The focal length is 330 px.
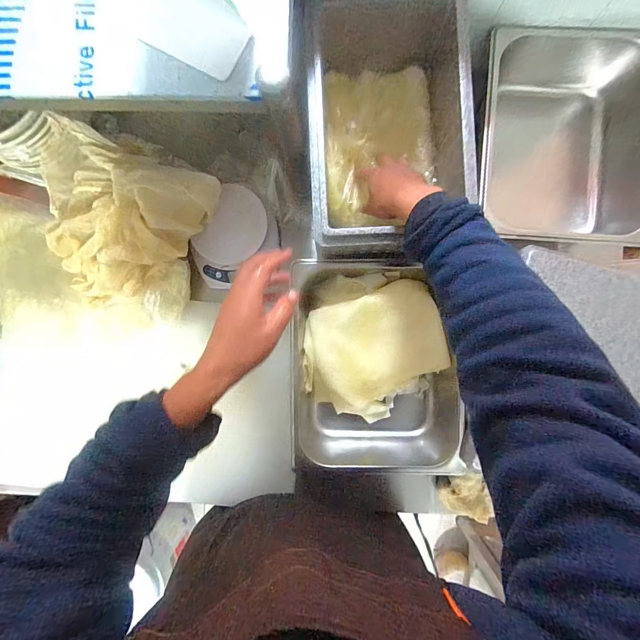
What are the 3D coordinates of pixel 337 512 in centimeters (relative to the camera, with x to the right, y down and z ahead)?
(2.9, 31.8, 54.8)

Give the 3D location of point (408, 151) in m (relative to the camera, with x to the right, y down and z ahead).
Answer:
(0.143, -0.274, 0.538)

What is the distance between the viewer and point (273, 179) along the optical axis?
21.61 inches

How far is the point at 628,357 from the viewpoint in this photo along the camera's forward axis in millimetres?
468

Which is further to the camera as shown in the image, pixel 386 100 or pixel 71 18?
pixel 386 100

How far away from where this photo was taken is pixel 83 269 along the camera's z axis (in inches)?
21.58

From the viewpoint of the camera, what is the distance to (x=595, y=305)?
46.9cm

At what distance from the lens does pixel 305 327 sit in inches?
22.00

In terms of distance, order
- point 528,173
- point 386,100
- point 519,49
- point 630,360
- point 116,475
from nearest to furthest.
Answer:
1. point 116,475
2. point 630,360
3. point 386,100
4. point 519,49
5. point 528,173

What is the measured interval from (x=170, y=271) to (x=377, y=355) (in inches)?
14.61

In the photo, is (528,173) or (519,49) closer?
(519,49)

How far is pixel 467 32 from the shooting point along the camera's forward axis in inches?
17.51

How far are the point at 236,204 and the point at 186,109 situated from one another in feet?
0.709

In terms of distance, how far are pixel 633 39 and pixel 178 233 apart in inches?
30.20

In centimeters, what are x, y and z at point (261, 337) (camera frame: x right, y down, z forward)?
(-6.1, 1.8, 34.5)

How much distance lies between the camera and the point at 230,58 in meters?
0.330

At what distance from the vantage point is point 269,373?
64.5 cm

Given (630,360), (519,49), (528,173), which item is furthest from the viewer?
(528,173)

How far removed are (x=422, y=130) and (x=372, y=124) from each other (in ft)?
0.266

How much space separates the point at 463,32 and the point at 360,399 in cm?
54.5

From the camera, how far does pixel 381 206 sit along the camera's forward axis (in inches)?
17.61

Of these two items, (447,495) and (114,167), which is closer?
(114,167)

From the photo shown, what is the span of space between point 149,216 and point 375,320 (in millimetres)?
371
